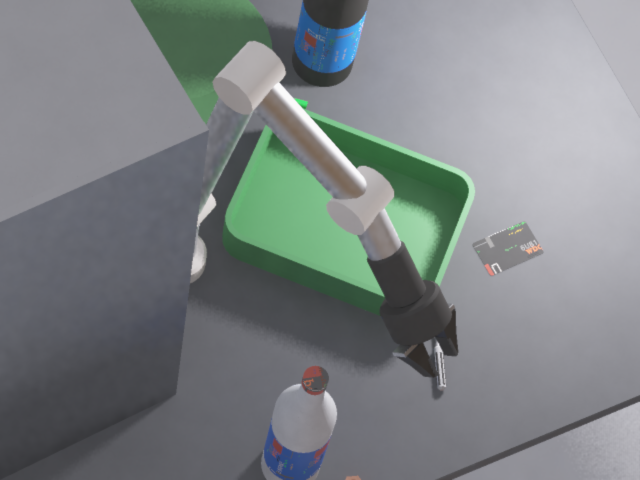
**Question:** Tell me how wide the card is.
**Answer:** ~0.05m

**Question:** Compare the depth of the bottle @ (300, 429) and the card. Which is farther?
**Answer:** The card

